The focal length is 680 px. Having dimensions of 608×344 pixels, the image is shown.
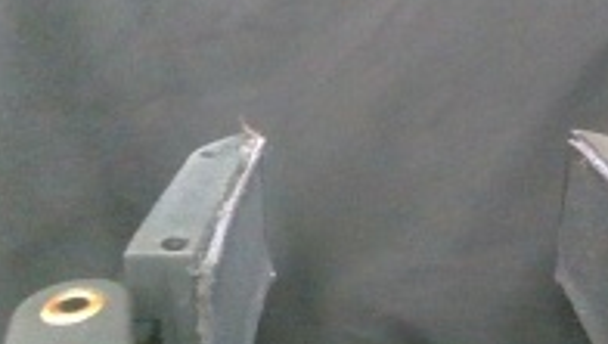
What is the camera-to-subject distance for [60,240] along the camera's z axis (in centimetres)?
15.1

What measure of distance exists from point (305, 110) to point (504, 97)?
5.3 centimetres

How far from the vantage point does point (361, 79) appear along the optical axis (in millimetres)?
180

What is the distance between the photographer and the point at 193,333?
74 millimetres

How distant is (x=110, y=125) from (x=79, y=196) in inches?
0.79

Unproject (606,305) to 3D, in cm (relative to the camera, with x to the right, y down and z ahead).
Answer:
(4.0, 1.7, 8.6)

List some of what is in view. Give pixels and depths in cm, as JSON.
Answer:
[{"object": "garment", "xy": [1, 4], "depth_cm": 17.9}]

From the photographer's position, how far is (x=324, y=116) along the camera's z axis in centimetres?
17.5

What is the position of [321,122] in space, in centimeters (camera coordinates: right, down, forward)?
(0.5, -1.3, 17.4)

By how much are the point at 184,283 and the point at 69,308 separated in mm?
12

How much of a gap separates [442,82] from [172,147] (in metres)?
0.073

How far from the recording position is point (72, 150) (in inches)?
6.53

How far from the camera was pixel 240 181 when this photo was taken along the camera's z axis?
92 millimetres

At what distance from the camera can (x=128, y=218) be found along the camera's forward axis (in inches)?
6.23

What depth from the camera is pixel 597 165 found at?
0.091 metres
